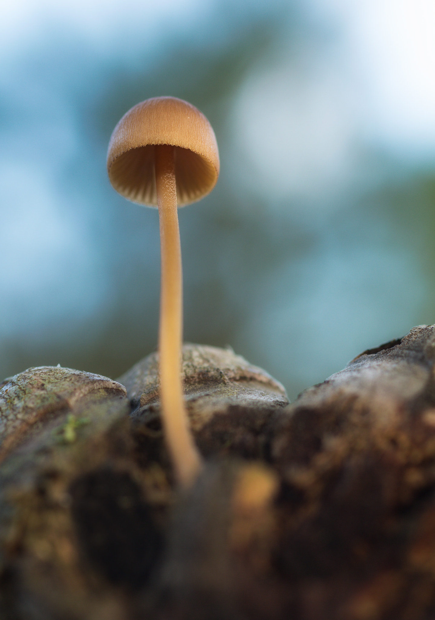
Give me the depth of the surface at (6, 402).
0.046 metres
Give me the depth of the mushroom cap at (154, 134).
0.048 metres
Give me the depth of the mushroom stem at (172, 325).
0.043 metres
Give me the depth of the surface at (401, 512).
0.034 metres
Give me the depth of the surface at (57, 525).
0.034 metres
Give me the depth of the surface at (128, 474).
0.037 metres
